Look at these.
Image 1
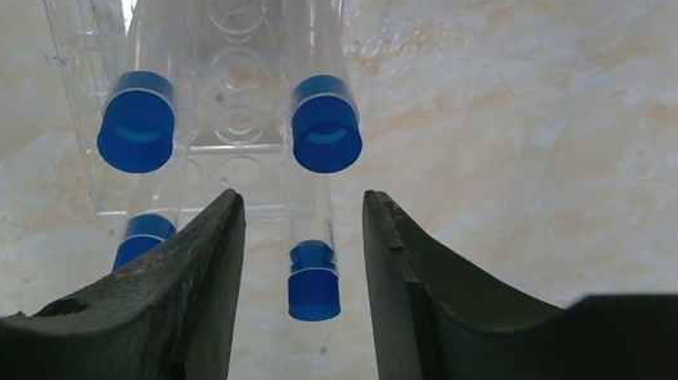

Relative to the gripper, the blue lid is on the left.
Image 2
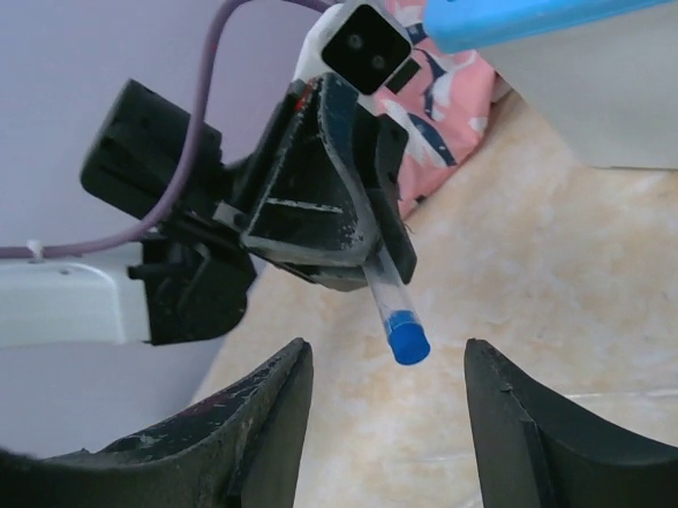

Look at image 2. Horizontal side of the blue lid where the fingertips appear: left
